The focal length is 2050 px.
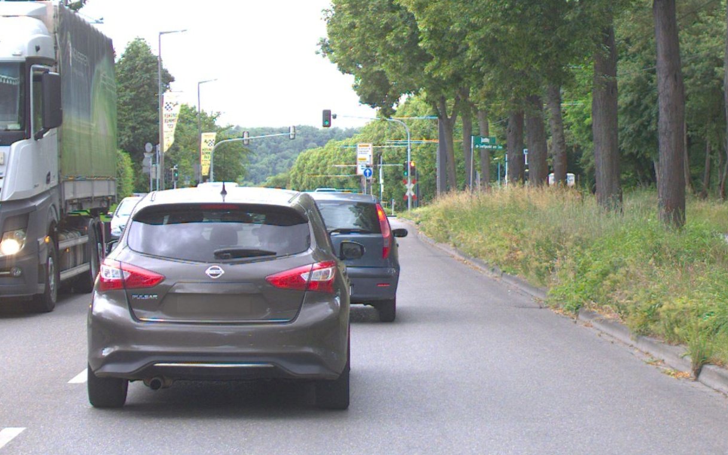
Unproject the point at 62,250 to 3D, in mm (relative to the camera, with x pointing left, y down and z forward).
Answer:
(3697, 276, 25104)

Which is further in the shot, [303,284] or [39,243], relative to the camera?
[39,243]

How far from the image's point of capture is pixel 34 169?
24.9 meters

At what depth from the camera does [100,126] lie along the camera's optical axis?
28745mm

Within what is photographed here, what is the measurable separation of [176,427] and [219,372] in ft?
1.43

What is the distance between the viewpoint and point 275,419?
13549 millimetres

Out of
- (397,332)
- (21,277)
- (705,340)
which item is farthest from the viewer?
(21,277)

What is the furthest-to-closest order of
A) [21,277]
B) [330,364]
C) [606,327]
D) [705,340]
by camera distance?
[21,277] > [606,327] > [705,340] > [330,364]

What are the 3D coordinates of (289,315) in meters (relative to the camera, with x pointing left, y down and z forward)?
(0.48, 0.56, 13.16)

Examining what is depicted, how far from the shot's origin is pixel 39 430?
12797 mm

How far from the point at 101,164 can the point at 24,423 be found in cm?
1586

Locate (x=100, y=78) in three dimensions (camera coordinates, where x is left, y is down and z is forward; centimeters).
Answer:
(373, -209, 2894)

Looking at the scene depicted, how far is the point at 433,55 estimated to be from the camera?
59037 millimetres

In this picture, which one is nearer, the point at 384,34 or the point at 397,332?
the point at 397,332

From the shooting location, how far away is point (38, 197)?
2493cm

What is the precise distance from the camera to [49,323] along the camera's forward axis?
2307 centimetres

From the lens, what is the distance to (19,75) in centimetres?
2511

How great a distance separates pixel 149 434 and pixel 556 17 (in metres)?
29.6

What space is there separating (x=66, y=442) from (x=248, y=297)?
1.62 meters

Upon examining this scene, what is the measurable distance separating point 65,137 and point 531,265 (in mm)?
12142

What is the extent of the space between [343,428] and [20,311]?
13405 mm

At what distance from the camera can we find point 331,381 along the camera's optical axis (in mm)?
13128

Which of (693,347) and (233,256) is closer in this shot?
(233,256)
